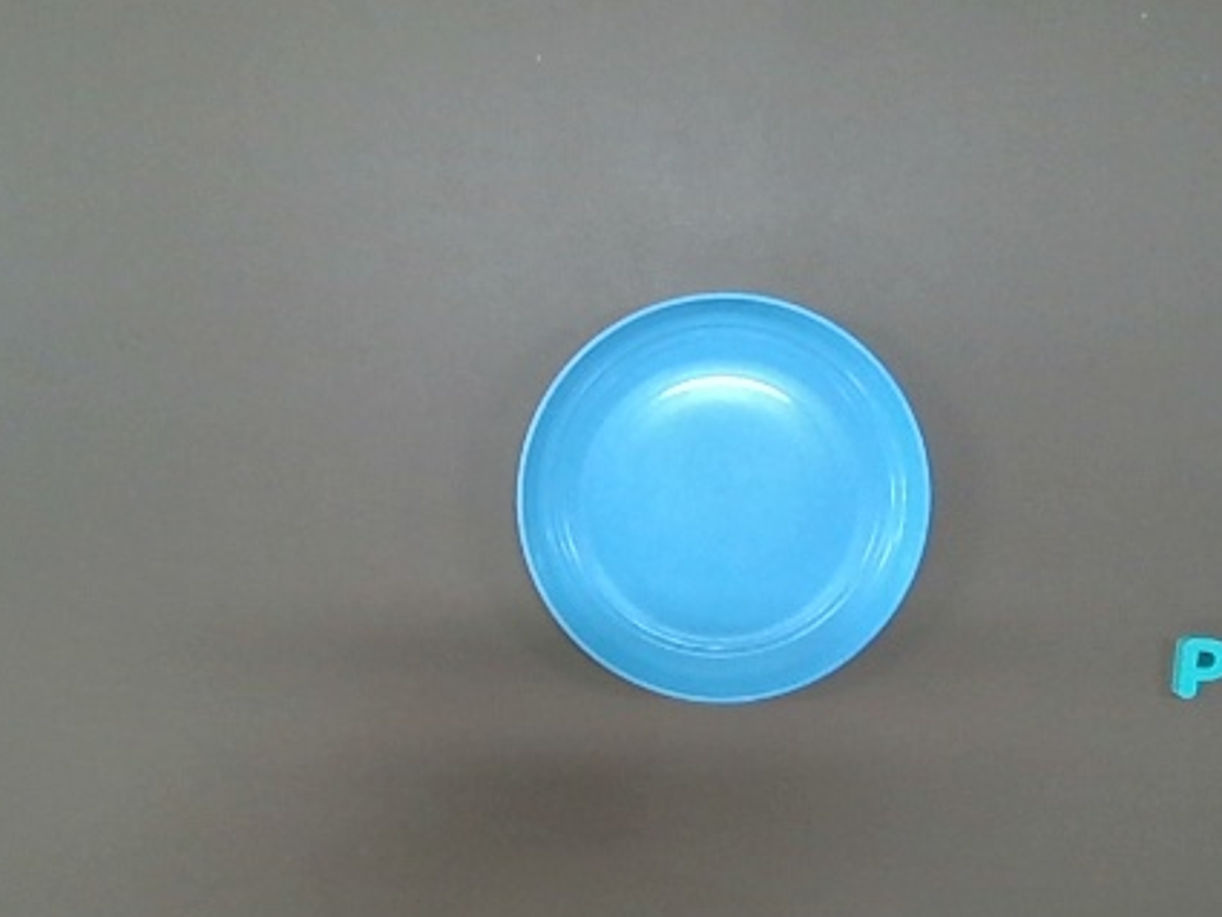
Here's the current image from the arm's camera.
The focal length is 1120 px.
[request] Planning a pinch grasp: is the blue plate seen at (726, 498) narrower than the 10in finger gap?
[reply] Yes
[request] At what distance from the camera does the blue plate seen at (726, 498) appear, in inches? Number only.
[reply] 21.8
